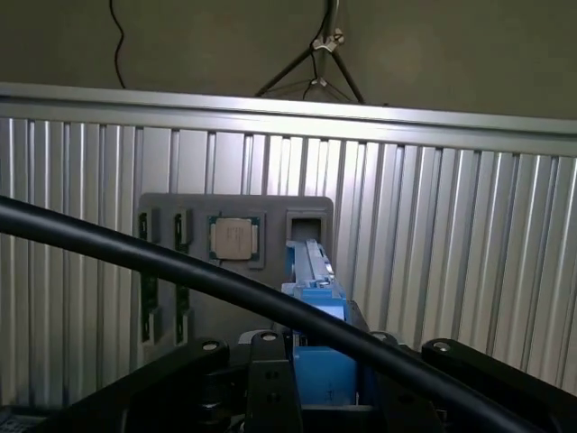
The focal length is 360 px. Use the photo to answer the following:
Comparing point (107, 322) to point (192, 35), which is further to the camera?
point (192, 35)

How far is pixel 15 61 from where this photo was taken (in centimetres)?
122.1

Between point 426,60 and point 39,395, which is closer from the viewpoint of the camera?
point 39,395

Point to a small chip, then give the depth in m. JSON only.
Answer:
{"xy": [233, 238], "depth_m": 0.365}

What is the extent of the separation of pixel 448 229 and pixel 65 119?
430 mm

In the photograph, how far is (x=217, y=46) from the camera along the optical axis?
3.936 ft

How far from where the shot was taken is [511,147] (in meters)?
0.371

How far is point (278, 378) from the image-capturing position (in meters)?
0.086

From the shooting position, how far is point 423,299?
0.388 m

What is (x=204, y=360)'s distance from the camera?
0.098 m

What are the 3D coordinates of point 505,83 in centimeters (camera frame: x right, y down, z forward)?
(74.2, -46.8, 119.9)

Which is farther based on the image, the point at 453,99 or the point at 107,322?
the point at 453,99

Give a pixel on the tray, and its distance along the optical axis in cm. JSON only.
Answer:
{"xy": [180, 208], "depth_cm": 36.5}

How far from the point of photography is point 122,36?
1.205m

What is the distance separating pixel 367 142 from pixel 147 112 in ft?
0.776

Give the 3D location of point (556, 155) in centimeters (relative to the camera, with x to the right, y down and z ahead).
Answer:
(28.4, -6.9, 37.1)

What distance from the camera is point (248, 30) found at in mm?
1196

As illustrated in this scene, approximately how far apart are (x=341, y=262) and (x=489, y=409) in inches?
12.18

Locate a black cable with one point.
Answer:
(162, 266)

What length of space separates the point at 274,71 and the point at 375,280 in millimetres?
1003
